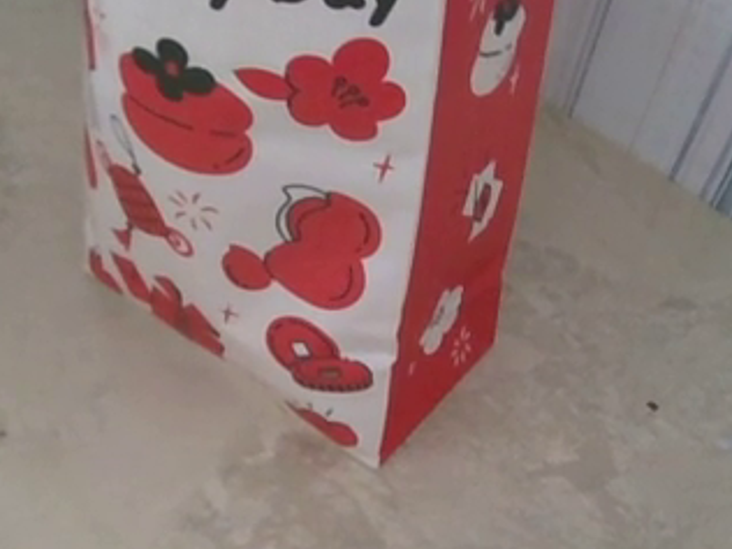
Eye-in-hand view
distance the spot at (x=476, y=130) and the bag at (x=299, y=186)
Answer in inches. approx. 2.7 in
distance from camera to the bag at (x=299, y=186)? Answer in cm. approx. 33.9 cm
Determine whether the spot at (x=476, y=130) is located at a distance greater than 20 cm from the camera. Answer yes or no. yes
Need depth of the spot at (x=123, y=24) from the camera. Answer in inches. approx. 12.4 in
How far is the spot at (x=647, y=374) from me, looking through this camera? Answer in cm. approx. 50.3 cm
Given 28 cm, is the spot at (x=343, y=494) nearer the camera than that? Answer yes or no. no
